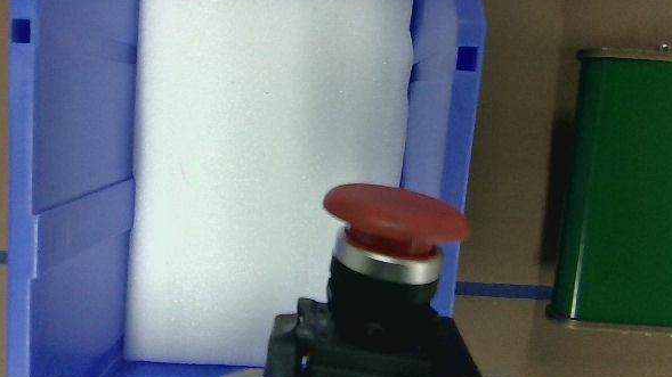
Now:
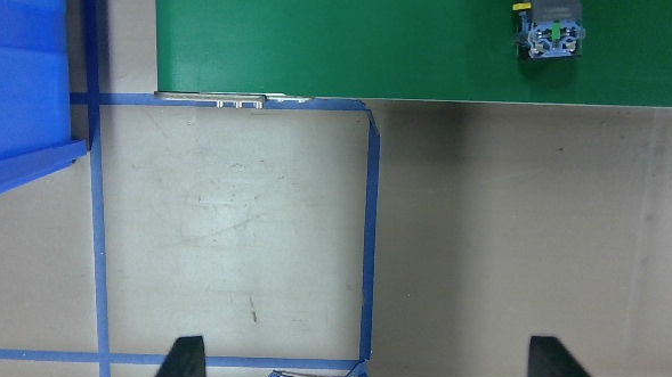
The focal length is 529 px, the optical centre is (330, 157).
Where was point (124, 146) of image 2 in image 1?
hidden
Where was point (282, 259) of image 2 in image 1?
out of view
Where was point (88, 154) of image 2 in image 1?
hidden
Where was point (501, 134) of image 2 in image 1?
out of view
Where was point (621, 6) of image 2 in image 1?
out of view
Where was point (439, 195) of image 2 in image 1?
out of view
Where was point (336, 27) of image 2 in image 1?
out of view
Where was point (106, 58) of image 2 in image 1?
hidden
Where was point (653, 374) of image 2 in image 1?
out of view
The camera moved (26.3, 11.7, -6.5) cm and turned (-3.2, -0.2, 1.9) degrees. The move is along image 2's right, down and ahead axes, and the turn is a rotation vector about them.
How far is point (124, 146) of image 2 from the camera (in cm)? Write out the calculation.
Match in image 1: hidden, so can't triangulate
Estimated depth ≈ 45.5 cm
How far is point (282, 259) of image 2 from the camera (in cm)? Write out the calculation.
Match in image 1: out of view, so can't triangulate
Estimated depth ≈ 47.2 cm
